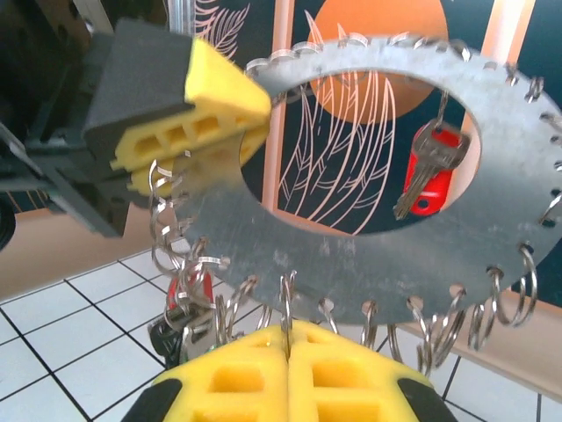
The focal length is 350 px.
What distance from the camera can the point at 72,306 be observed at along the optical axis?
0.553m

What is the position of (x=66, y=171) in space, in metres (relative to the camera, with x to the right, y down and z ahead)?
(-0.077, -0.015, 0.124)

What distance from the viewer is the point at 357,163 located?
0.590m

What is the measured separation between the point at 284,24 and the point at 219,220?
1.950 feet

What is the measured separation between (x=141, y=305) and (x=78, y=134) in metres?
0.513

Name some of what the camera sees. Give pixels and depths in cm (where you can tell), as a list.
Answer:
- red-headed key [428,176]
- keyring [369,265]
- white tiled floor [53,352]: 46.2 cm

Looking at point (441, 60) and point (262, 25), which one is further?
point (262, 25)

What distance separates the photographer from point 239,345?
0.077 metres

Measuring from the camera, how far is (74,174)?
0.126 metres

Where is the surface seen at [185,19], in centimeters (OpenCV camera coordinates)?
(-20.3, -41.5, 73.3)

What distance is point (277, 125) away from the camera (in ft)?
2.210

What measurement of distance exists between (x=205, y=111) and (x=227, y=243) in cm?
4.9

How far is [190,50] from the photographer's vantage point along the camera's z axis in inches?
5.08

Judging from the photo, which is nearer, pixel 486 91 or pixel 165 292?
pixel 486 91

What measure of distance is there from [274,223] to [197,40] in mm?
79

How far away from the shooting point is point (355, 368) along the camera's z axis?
2.75 inches

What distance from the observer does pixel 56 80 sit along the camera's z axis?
127mm

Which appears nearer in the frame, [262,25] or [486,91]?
[486,91]
